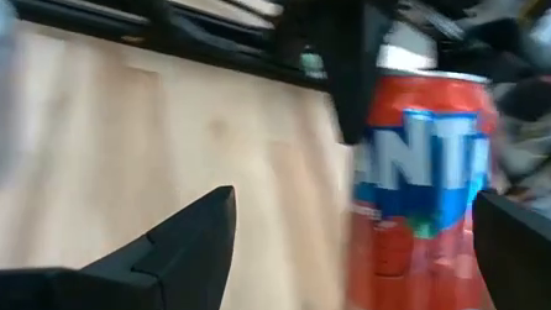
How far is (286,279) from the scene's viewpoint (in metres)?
0.332

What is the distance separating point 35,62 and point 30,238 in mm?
170

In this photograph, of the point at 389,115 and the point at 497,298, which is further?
the point at 389,115

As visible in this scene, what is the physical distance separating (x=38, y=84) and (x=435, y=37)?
1.042 feet

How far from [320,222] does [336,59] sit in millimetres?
233

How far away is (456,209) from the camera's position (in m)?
0.155

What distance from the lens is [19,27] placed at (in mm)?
384

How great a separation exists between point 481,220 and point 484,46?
0.175 m

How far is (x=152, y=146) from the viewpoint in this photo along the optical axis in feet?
1.188

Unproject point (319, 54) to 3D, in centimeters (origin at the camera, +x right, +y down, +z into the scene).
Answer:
(2.1, -4.8, 19.0)

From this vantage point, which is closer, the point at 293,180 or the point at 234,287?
the point at 234,287

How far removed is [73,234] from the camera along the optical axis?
0.945ft

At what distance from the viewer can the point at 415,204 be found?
0.158 metres

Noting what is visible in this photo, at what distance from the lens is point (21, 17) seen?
389 mm

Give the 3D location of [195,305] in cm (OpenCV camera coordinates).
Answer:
(-1.5, 2.9, 7.9)

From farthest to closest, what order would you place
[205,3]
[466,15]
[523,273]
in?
[205,3] → [466,15] → [523,273]

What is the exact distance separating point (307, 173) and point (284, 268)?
11.5 centimetres

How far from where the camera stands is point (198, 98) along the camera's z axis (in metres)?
0.425

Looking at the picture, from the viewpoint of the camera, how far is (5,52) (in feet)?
0.728

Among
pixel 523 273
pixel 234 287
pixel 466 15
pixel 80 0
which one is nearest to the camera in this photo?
pixel 523 273

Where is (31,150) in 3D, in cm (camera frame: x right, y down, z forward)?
(-17.7, -0.4, 31.4)

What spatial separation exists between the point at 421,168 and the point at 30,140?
290 mm

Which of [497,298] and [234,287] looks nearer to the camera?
[497,298]
